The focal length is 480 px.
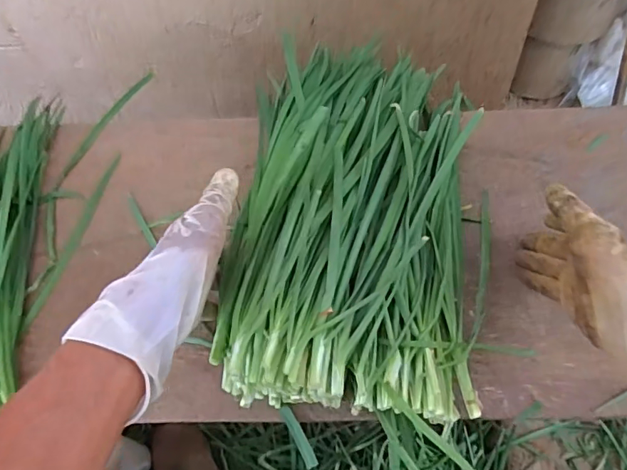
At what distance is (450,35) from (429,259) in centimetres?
52.2

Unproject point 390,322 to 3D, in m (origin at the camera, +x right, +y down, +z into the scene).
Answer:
(0.064, 0.072, 0.385)

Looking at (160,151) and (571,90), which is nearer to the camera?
(160,151)

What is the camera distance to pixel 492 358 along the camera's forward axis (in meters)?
0.427

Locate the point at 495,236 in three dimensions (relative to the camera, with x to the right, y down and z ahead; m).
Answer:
(0.189, 0.002, 0.480)

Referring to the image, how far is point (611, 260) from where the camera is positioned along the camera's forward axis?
0.308 meters

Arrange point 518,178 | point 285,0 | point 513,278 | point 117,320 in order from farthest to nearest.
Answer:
1. point 285,0
2. point 518,178
3. point 513,278
4. point 117,320

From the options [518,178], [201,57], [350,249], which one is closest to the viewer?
[350,249]

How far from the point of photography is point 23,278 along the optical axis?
0.509 m

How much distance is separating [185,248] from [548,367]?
1.076 feet

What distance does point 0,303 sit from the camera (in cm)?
48.4

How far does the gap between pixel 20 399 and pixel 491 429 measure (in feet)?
2.436

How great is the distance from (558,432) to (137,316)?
2.669ft

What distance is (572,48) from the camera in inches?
33.49

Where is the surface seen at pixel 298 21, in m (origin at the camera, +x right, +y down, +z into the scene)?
(-0.023, -0.339, 0.762)

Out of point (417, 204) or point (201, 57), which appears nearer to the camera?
point (417, 204)

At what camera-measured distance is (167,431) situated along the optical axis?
2.713ft

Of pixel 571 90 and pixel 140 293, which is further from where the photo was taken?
pixel 571 90

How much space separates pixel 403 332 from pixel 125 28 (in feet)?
2.224

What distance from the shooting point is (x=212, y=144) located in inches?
22.91

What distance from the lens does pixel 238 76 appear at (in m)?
0.856

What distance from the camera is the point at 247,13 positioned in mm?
753

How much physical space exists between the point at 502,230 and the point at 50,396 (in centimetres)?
40.9
